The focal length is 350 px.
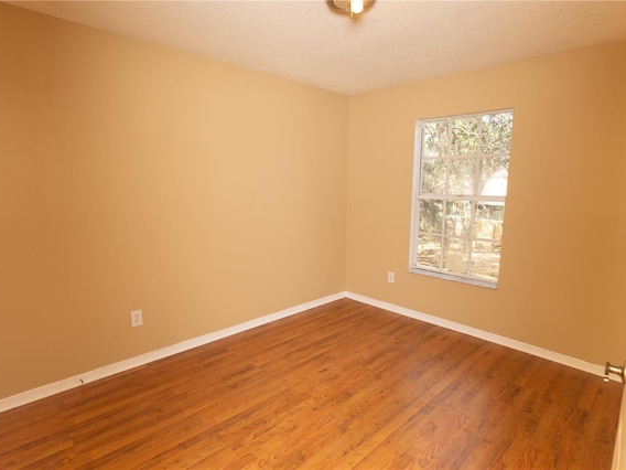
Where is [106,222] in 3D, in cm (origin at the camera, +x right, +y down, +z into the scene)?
(-144, -9, 244)

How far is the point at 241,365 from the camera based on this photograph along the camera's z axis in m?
2.69

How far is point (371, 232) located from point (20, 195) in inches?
120

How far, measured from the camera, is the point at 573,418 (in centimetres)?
205

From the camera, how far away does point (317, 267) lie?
396cm

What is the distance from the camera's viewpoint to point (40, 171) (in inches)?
85.4

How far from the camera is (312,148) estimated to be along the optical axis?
3.70 metres

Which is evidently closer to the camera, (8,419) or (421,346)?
(8,419)

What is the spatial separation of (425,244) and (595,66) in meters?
1.96

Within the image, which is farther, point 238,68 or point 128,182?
point 238,68

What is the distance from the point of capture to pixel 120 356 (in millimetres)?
2607

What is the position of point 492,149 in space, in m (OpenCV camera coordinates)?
(1.59, -0.76, 3.04)

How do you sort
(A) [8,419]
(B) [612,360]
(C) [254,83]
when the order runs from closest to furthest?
(A) [8,419] → (B) [612,360] → (C) [254,83]

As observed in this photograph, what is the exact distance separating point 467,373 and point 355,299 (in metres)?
1.78

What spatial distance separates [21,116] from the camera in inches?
81.8

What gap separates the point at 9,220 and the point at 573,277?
151 inches

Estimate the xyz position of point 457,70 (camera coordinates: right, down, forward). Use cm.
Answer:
(126, -143, 298)

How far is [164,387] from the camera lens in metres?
2.40

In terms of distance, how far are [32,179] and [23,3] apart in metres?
0.99

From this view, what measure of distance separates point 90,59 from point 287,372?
2.52 metres

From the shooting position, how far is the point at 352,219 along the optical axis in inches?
163

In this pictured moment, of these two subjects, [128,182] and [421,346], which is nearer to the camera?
[128,182]

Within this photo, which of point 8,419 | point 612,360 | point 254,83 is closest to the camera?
point 8,419
